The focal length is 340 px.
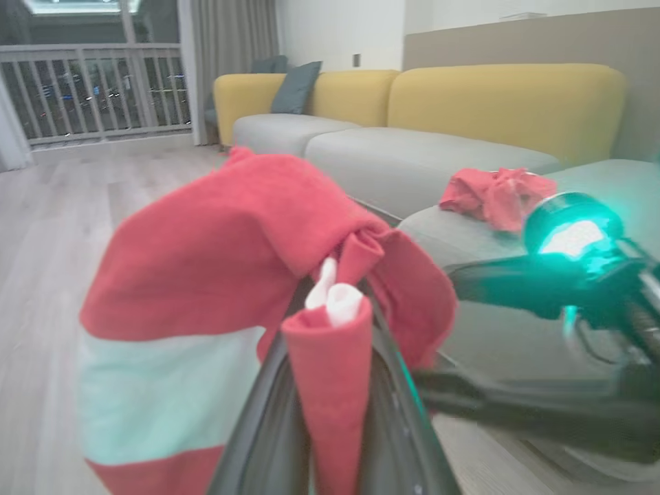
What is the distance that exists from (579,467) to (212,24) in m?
4.233

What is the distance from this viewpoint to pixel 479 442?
63.4cm

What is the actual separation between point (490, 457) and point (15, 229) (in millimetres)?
2248

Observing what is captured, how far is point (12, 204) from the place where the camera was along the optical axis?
2079 mm

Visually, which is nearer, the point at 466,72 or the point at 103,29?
the point at 466,72

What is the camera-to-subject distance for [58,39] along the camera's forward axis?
3.105 metres

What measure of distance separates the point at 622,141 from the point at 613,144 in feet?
0.117

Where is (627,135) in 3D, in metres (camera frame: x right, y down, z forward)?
(1.339, -0.503, 1.404)

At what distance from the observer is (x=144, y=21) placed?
11.376ft

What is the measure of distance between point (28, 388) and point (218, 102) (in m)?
2.808

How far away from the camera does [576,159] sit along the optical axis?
131.5cm

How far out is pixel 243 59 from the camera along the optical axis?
12.037ft

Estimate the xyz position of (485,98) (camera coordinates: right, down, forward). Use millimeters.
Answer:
(748, -722, 1563)

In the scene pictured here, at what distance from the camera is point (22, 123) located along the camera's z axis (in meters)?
2.981

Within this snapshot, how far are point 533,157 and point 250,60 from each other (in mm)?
3487

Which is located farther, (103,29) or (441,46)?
(103,29)

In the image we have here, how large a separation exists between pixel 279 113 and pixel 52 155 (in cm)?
223.5

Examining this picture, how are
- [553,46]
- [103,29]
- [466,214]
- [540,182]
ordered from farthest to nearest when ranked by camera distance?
[103,29], [553,46], [466,214], [540,182]

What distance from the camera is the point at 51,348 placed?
0.919 m

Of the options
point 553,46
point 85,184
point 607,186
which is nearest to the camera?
point 607,186

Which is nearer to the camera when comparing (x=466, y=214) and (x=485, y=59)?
(x=466, y=214)

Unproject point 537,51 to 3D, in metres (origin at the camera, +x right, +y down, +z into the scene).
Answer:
(1.076, -1.019, 1.639)

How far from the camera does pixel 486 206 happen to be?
604mm
